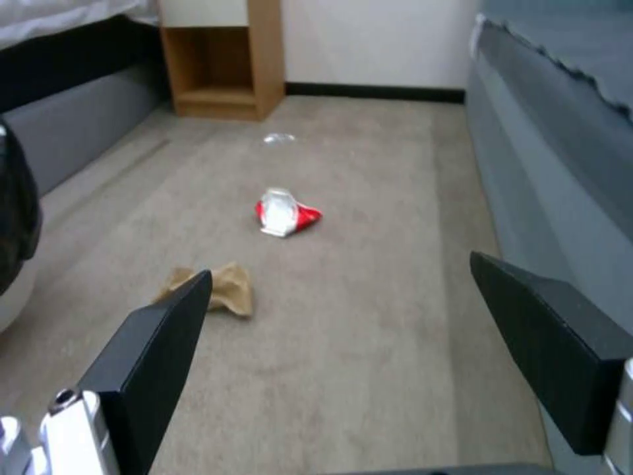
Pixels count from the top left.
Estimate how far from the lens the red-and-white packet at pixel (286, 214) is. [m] The camera is 0.766 meters from the red-and-white packet at pixel (286, 214).
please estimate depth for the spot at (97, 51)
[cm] The camera is 109.4 centimeters from the spot at (97, 51).
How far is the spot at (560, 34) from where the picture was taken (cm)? Depth: 60.5 centimeters.
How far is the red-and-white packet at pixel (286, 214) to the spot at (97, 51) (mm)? Just about 864 millimeters.
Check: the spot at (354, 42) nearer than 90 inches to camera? Yes.
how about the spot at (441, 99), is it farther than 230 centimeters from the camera No.
